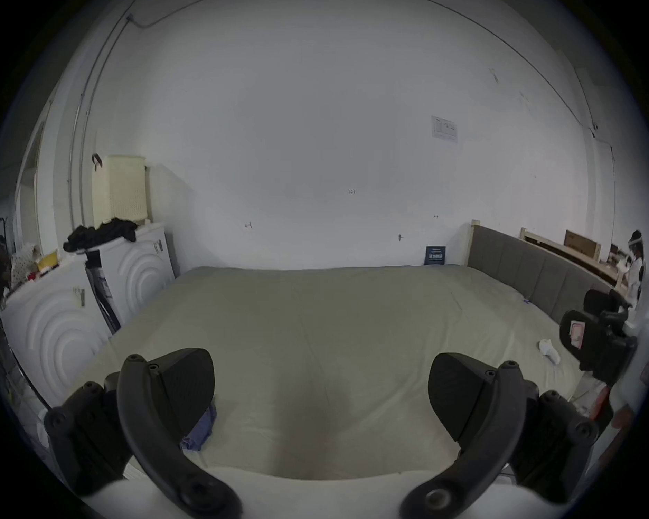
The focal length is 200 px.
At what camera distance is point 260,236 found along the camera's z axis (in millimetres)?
1189

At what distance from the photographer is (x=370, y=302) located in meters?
0.81

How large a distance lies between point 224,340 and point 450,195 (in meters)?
1.54

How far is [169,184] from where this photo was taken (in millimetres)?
1027

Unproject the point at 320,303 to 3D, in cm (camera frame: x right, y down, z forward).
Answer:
(-1.8, 18.5, 80.8)

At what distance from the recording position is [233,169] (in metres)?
1.04

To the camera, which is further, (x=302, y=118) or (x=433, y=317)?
(x=302, y=118)

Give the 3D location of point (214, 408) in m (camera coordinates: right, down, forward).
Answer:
(-0.266, 0.358, 0.332)

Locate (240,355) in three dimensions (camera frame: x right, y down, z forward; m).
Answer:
(-0.254, 0.289, 0.515)

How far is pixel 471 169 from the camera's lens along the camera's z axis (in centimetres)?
108.6

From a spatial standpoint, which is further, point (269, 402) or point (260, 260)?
point (260, 260)

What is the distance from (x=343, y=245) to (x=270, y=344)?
0.81 meters

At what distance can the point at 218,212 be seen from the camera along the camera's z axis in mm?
1124

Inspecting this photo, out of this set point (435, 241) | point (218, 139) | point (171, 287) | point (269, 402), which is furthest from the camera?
point (435, 241)

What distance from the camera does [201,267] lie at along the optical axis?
114.1 centimetres

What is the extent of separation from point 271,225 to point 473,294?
1215mm

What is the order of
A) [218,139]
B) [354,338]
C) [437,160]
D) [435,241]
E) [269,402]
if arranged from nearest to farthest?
[269,402], [354,338], [218,139], [437,160], [435,241]

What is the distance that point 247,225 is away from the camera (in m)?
1.16

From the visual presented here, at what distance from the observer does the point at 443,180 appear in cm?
111.8

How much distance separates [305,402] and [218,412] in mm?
214

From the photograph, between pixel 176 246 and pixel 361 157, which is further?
pixel 176 246

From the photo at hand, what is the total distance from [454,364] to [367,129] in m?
1.28

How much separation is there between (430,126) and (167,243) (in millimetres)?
2039
